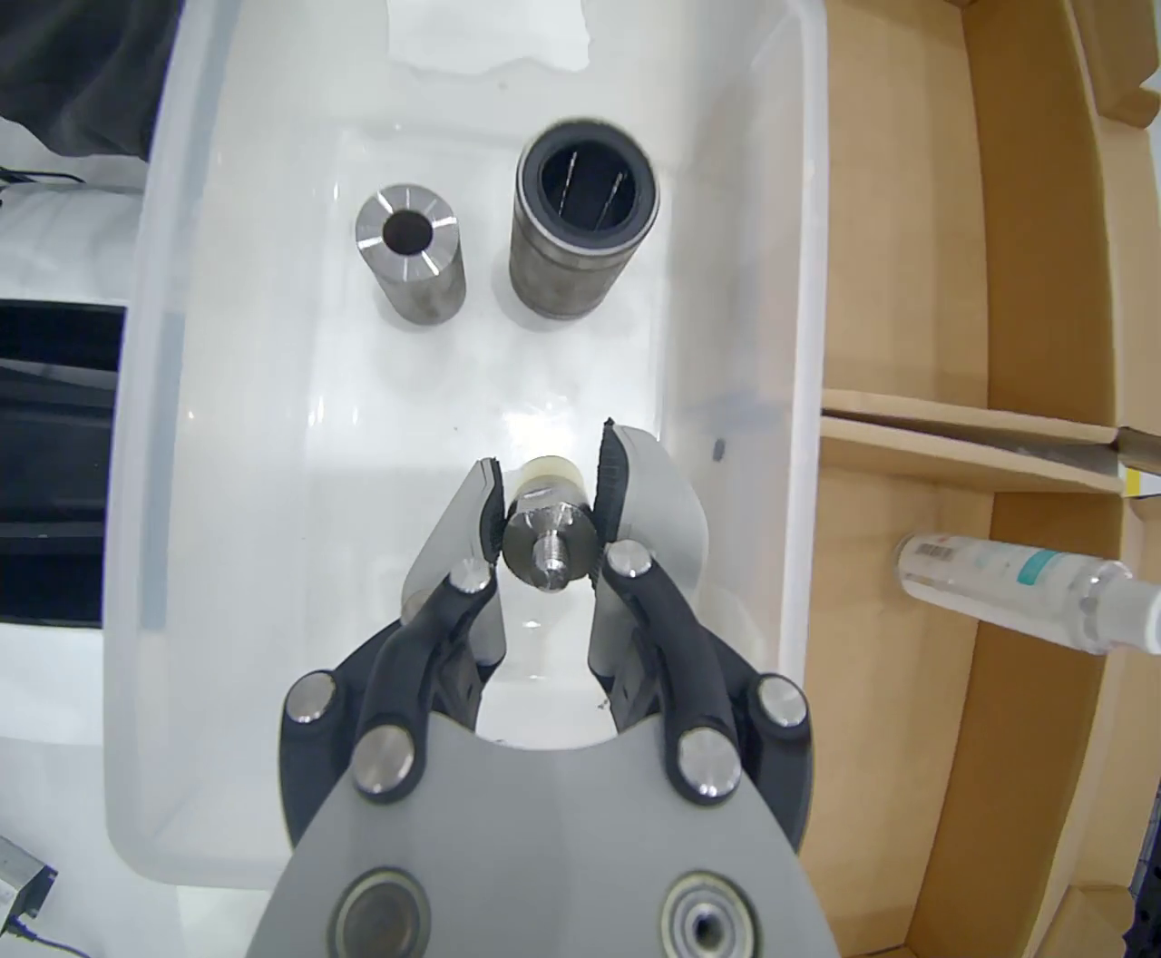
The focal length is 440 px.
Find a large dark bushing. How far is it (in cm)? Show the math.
Location: (586, 188)
Edges: (513, 214), (651, 225)
Apparent span = sqrt((651 - 513)^2 + (225 - 214)^2) = 138 px
Real span: about 4.9 cm
Depth = focal length * real span / apparent span = 440 * 4.9 / 138 = 15.6 cm
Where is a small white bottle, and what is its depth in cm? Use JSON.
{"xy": [953, 577], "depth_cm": 20.6}
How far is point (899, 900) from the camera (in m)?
0.249
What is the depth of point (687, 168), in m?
0.216
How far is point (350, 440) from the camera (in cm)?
20.5
